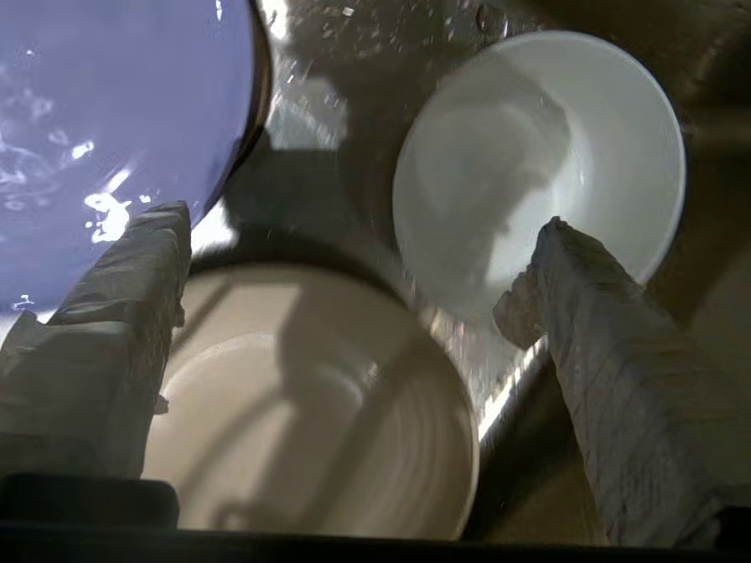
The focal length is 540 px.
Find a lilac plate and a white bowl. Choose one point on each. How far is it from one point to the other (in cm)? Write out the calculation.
Lilac plate: pixel (12, 99), depth ≈ 20.4 cm
White bowl: pixel (546, 136), depth ≈ 24.4 cm
Gap in the image plane ≈ 22.1 cm
Depth gap = 24.4 - 20.4 = 4.0 cm
Distance = sqrt(gap in the image plane^2 + depth gap^2) = sqrt(22.1^2 + 4.0^2) = 22.5 cm
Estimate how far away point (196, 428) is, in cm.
25.4
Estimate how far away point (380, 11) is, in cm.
23.3
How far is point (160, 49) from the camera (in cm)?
20.8
